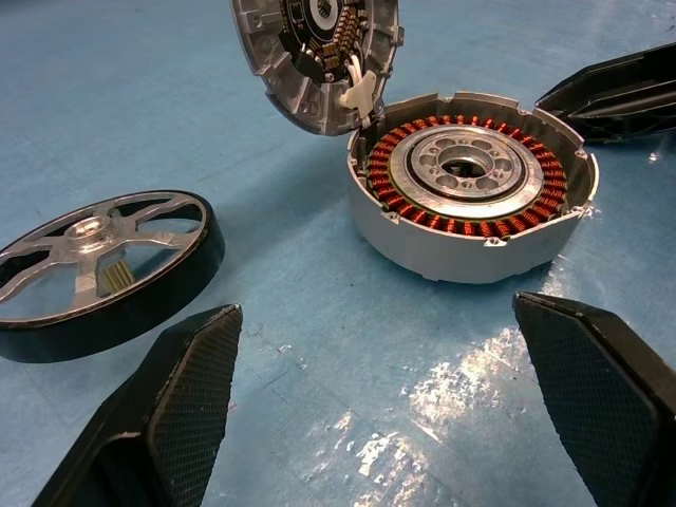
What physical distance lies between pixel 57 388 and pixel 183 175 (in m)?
0.111

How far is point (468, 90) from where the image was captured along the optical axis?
249 millimetres

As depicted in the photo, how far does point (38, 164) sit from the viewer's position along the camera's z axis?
0.217m

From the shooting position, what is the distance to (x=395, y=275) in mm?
161

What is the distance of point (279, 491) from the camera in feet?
0.376

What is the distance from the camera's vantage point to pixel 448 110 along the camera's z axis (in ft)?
0.612

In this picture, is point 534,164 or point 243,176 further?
point 243,176

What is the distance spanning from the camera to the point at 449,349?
0.141m

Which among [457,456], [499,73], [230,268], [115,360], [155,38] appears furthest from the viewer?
[155,38]

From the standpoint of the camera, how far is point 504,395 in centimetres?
13.1

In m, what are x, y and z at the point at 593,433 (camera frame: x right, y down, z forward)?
(0.046, 0.032, 0.073)

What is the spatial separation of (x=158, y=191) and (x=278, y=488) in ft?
0.401

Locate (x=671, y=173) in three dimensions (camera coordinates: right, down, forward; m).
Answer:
(0.160, -0.040, 0.197)

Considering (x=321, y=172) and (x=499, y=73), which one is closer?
(x=321, y=172)

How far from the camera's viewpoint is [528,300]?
99 millimetres

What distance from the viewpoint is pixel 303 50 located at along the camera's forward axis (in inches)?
5.67

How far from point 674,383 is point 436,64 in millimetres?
252

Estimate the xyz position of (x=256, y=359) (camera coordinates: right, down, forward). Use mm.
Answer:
(-27, 35, 140)

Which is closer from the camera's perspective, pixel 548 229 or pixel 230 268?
pixel 548 229

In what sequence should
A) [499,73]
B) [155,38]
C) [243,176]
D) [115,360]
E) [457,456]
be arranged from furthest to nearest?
[155,38] > [499,73] > [243,176] > [115,360] > [457,456]

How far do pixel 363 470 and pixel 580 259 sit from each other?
118 mm

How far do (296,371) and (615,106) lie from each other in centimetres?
20.1

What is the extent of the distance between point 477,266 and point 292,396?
73 mm
